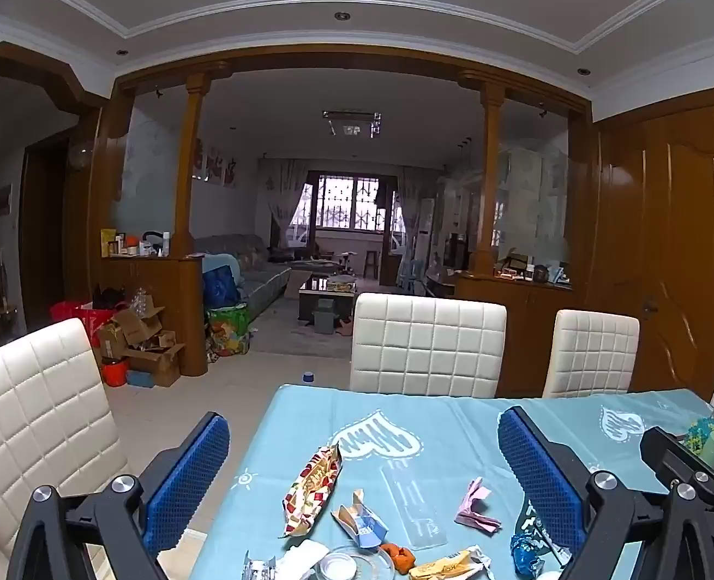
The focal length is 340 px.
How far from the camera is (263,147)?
4.88 meters

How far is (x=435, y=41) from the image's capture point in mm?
1733

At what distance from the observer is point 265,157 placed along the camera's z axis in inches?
197.44

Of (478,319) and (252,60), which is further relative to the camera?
(252,60)

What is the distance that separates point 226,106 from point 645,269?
4114mm

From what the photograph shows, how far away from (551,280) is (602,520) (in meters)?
2.48

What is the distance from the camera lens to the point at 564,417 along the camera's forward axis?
2.054 ft

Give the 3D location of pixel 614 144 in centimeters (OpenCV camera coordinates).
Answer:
(172.0, -103.5, 161.0)

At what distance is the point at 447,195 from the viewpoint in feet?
15.98

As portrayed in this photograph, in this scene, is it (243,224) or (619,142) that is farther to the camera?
(243,224)

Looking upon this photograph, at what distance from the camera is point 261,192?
16.619ft

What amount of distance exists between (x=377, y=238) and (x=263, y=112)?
8.189ft

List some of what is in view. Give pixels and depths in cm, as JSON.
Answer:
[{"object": "red-yellow snack wrapper", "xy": [311, 489], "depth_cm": 39.9}, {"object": "white tissue", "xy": [300, 568], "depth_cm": 24.4}, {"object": "small blue-white carton", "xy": [360, 525], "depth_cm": 34.2}]

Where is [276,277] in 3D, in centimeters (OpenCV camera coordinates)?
(-105.0, -17.1, 428.8)

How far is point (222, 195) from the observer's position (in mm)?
4356

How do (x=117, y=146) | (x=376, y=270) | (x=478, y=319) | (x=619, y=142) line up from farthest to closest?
1. (x=376, y=270)
2. (x=117, y=146)
3. (x=619, y=142)
4. (x=478, y=319)

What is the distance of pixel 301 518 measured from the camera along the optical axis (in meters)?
0.34
